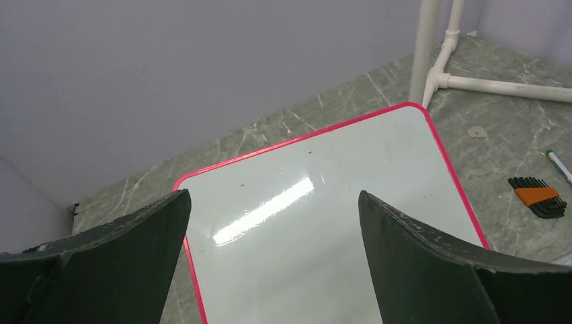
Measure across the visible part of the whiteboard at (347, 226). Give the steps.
Physical size ≈ 34.1 cm
Endpoints: (192, 278), (461, 189)
Size in pixels = √((461 - 192)² + (278 - 189)²) = 283 px
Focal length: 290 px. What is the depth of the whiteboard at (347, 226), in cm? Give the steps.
Distance from the camera = focal length × physical size / size in pixels = 290 × 34.1 / 283 = 34.9 cm
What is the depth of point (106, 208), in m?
0.627
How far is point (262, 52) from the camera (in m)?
0.635
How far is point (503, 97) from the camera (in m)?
0.613
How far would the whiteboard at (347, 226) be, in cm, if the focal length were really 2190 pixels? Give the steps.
Distance from the camera = focal length × physical size / size in pixels = 2190 × 34.1 / 283 = 263.9 cm
